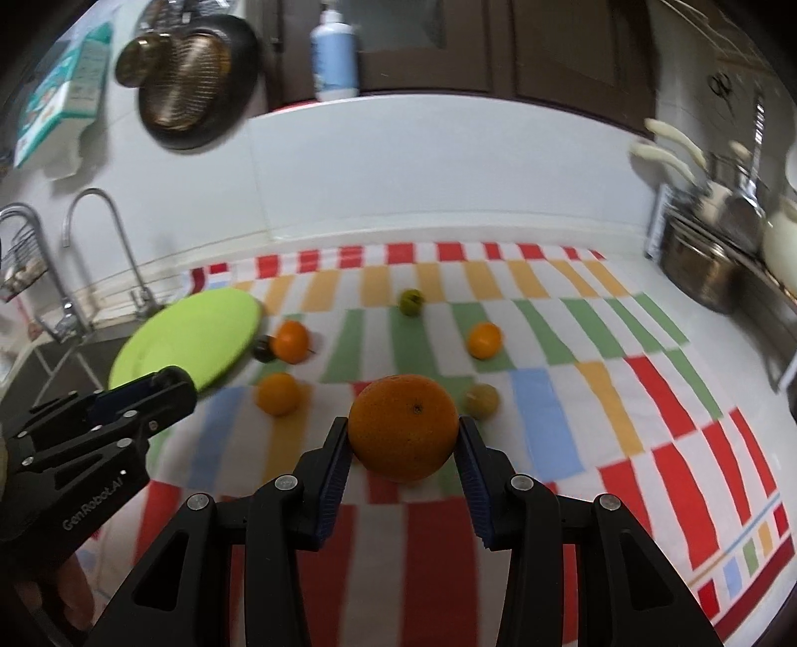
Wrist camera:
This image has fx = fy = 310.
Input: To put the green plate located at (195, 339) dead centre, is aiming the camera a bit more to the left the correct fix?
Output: yes
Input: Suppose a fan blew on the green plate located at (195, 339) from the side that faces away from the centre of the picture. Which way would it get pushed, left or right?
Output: right
